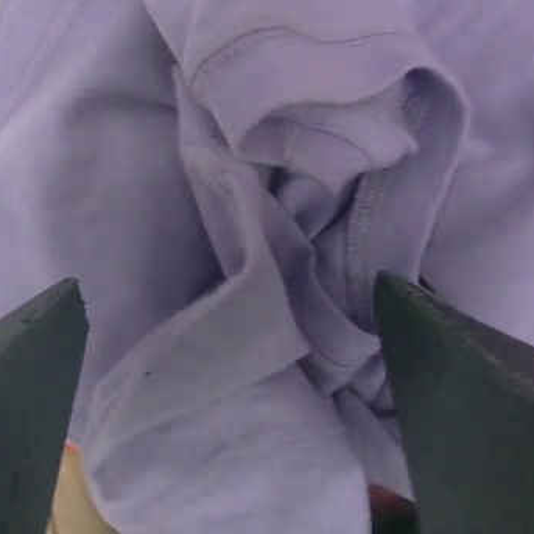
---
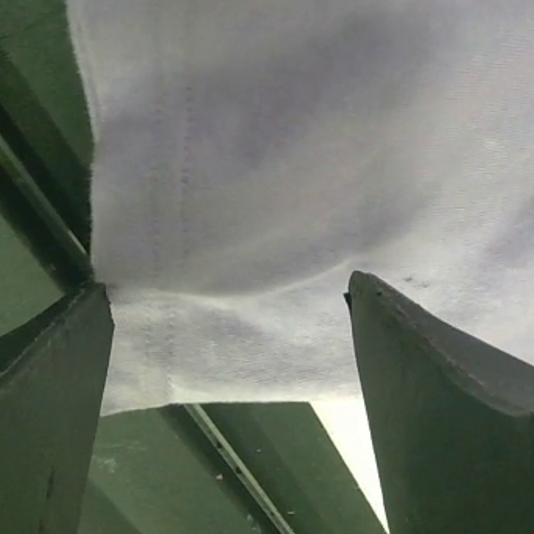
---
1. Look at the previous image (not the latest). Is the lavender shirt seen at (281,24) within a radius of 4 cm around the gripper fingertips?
No
